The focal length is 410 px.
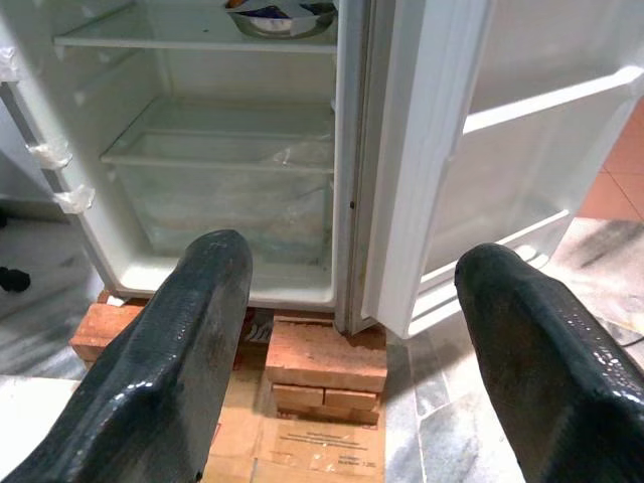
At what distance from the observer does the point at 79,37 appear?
554mm

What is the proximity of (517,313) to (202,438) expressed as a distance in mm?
59

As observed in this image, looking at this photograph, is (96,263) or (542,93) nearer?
(542,93)

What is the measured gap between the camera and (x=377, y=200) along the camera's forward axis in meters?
0.504

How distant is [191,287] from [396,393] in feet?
2.870

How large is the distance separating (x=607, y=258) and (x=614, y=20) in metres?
0.892

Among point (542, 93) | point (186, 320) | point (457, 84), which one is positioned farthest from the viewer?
point (542, 93)

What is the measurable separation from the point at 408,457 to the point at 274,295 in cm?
40.4

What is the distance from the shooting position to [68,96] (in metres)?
0.571

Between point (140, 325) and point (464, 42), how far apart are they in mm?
362

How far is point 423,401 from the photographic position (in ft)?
2.792

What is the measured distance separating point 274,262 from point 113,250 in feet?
0.941

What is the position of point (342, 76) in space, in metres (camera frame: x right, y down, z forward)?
(0.022, -0.171, 0.432)

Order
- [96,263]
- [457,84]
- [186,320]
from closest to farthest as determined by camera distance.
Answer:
[186,320]
[457,84]
[96,263]

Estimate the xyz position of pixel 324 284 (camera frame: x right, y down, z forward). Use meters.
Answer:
(0.005, 0.087, 0.757)

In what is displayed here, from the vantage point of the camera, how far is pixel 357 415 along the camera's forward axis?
785 mm

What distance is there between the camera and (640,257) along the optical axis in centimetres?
118.1

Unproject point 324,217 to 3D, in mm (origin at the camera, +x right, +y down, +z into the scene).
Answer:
(5, -34, 711)

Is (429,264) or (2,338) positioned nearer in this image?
(429,264)

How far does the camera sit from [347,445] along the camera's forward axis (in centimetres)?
78.0

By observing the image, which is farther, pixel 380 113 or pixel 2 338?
pixel 2 338

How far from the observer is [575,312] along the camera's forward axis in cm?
6.6

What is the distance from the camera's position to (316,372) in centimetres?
70.0
